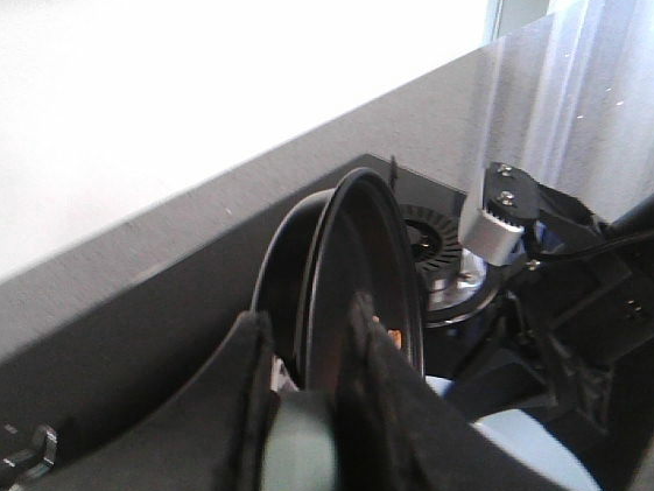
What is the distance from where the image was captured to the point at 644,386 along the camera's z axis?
1.478ft

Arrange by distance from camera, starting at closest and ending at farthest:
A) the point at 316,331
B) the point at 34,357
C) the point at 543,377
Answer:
the point at 316,331
the point at 543,377
the point at 34,357

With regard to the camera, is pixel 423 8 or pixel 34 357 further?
pixel 423 8

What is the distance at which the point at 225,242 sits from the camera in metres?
0.61

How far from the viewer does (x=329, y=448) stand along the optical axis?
0.09 meters

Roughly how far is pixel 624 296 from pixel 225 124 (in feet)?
1.67

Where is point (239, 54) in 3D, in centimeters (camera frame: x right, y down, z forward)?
(-10.0, -21.9, 64.8)

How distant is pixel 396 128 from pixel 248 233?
1.064 feet

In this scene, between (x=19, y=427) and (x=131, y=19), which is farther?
(x=131, y=19)

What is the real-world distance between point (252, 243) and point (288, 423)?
0.52m

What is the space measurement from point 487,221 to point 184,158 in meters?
0.47

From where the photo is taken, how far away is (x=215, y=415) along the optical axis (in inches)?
2.93

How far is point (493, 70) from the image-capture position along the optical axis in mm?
1020

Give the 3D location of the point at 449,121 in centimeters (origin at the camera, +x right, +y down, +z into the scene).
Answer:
(18.2, -18.4, 85.1)

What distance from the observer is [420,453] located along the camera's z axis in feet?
0.22

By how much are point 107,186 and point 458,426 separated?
581 millimetres

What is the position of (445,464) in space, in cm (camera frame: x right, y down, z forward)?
(1.3, 2.4, 6.5)

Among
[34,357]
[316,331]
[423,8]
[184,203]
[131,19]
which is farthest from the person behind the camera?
[423,8]

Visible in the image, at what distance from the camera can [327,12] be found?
2.387ft

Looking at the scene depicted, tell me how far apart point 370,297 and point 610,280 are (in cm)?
12.5

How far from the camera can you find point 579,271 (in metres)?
0.29

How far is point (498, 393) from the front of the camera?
337mm
